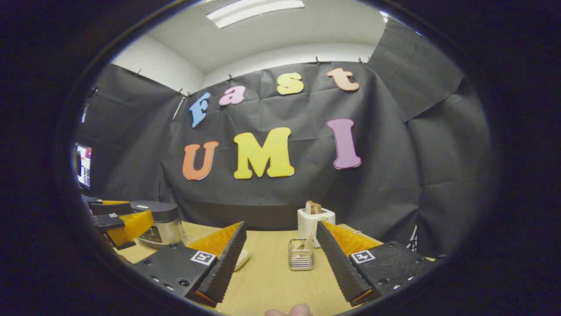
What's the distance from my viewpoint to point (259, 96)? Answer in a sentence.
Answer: I'd estimate 90.5 centimetres.
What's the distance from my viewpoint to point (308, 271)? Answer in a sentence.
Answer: I'd estimate 31.7 centimetres.
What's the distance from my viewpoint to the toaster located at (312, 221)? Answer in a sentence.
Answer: I'd estimate 47.0 centimetres.
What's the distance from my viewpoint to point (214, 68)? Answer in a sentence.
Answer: I'd estimate 175.8 centimetres.
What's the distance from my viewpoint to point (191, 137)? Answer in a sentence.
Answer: I'd estimate 97.6 centimetres.
